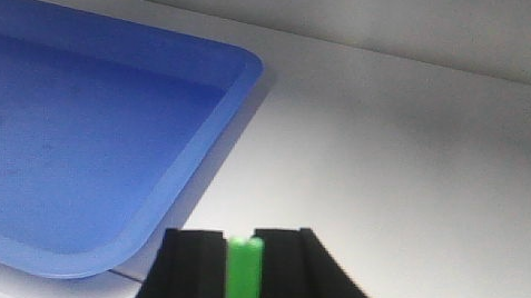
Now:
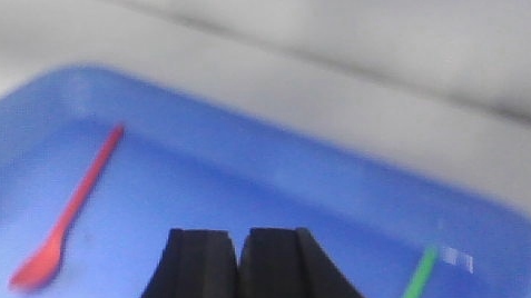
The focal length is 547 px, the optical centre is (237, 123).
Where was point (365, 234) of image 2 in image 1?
[152, 74]
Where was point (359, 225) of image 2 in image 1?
[149, 71]
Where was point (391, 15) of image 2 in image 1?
out of view
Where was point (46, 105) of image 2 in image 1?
out of view
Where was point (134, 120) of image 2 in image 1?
out of view
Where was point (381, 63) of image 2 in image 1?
out of view
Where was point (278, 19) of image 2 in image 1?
out of view
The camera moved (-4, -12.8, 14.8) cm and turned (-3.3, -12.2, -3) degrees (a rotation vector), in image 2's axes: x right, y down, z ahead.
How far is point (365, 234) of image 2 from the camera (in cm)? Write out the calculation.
Match in image 1: (152, 74)
Lens distortion: small
With the camera's turn undone = (152, 74) rotated by (3.3, 12.2, 3) degrees = (272, 41)
Shift in y = 41 - 234 = -193 px
Pixels from centre = 41 - 123 = -82 px
Depth = (focal length * move down - pixels from centre * move ahead) / shift = (547 * (-12.8) - (-82) * 14.8) / (-193) = (-7001.6 - (-1213.6)) / (-193) = -5788 / (-193) = 30.0 cm
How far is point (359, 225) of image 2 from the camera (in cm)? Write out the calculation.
Match in image 1: (149, 71)
Lens distortion: small
With the camera's turn undone = (149, 71) rotated by (3.3, 12.2, 3) degrees = (270, 38)
Shift in y = 38 - 225 = -187 px
Pixels from centre = 38 - 123 = -85 px
Depth = (focal length * move down - pixels from centre * move ahead) / shift = (547 * (-12.8) - (-85) * 14.8) / (-187) = (-7001.6 - (-1258)) / (-187) = -5743.6 / (-187) = 30.7 cm
